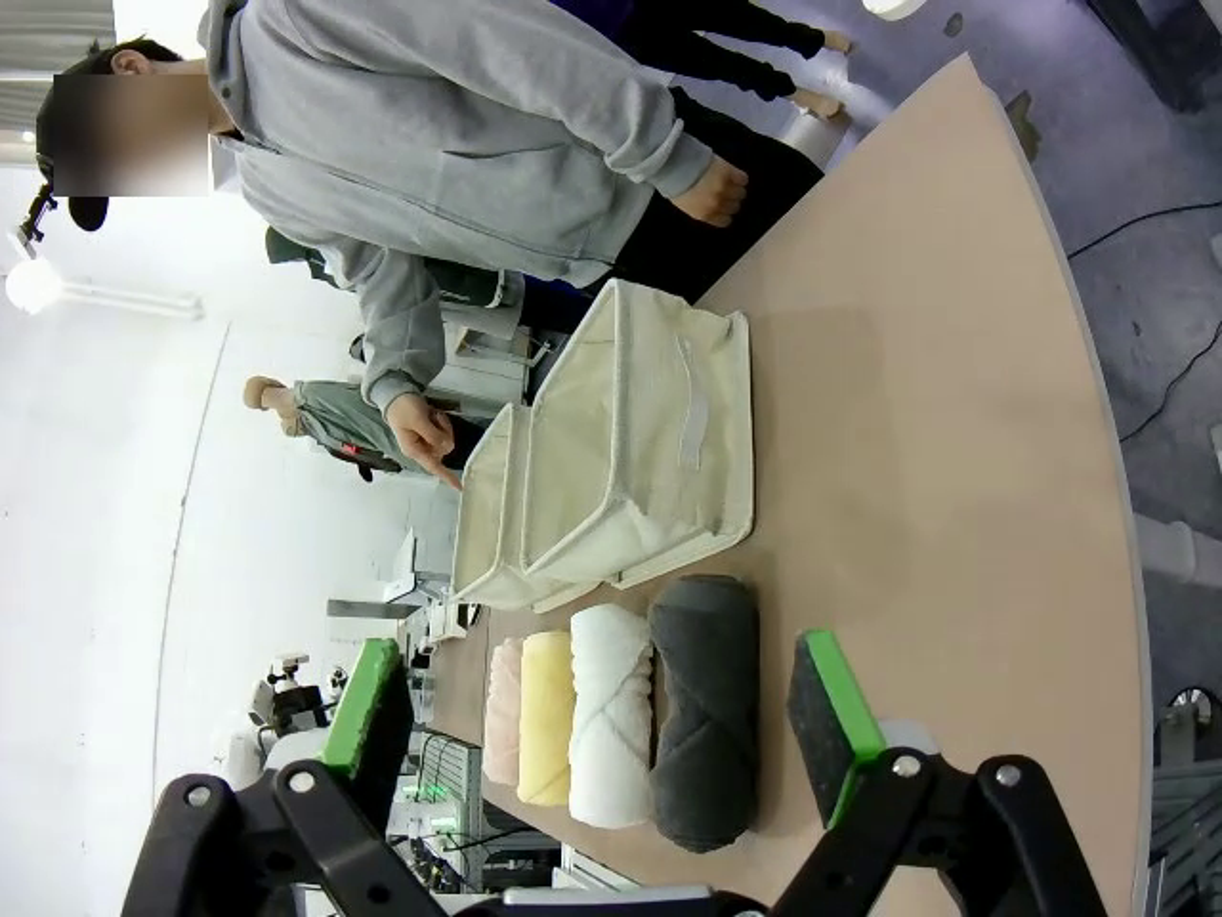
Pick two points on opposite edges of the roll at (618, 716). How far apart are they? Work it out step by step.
True size ≈ 7.5 cm
Edges: (574, 715), (652, 717)
Size in the image = √((652 - 574)² + (717 - 715)²) = 78 px
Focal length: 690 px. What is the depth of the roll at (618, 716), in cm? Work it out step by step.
Distance from the camera = focal length × true size / size in the image = 690 × 7.5 / 78 = 66.3 cm
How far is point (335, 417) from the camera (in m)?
2.533
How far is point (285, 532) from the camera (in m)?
5.266
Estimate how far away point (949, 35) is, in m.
1.450
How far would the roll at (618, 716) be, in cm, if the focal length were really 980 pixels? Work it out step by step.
Distance from the camera = focal length × true size / size in the image = 980 × 7.5 / 78 = 94.2 cm
